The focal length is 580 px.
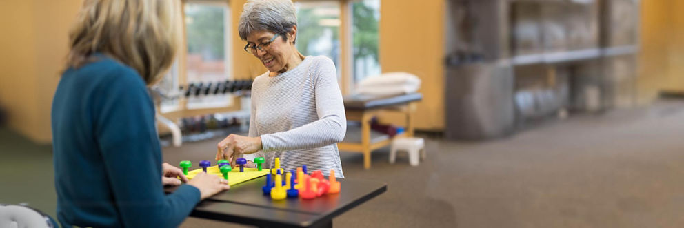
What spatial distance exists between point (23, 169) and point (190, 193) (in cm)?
273

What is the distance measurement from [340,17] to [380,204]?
2418mm

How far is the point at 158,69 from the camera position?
962 millimetres

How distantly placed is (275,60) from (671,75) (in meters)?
5.43

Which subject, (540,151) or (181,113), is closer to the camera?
(540,151)

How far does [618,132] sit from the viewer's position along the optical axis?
5.14 meters

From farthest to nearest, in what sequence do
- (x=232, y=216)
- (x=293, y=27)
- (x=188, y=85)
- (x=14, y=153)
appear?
(x=188, y=85), (x=14, y=153), (x=293, y=27), (x=232, y=216)

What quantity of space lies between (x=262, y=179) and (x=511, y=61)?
4922 millimetres

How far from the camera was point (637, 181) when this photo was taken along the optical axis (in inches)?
142

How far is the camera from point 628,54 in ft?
20.2

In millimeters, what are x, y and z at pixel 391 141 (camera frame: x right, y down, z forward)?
(359, 198, 4156)

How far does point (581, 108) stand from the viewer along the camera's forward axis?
6.50 m

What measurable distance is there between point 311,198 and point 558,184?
2818 millimetres

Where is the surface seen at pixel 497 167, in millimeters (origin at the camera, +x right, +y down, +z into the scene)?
(1062, 363, 3955)

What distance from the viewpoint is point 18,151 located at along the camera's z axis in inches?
125

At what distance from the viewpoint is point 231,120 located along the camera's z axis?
20.9 ft

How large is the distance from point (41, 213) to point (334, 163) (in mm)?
805

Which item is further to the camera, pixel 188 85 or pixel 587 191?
pixel 188 85

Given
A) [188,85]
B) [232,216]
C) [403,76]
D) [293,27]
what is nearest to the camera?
[232,216]

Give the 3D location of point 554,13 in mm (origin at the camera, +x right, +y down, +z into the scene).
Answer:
(2356, -1115, 6414)

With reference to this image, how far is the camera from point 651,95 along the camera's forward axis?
5.80 meters

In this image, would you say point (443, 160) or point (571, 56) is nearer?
point (443, 160)

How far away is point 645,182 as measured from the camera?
358 cm
